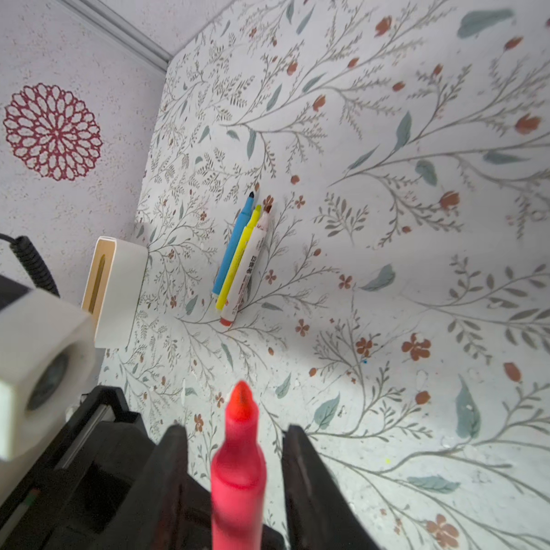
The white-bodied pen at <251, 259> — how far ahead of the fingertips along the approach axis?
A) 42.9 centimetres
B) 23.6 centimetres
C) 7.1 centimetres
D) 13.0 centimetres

B

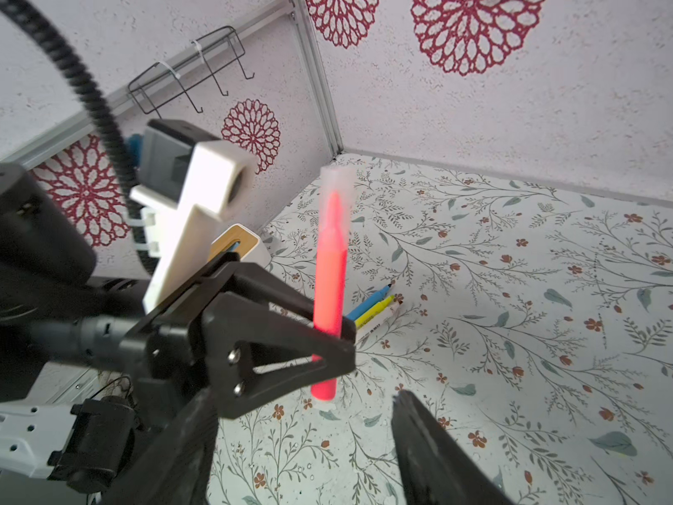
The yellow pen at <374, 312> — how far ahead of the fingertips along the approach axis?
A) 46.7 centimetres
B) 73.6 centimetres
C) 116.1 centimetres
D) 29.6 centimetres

D

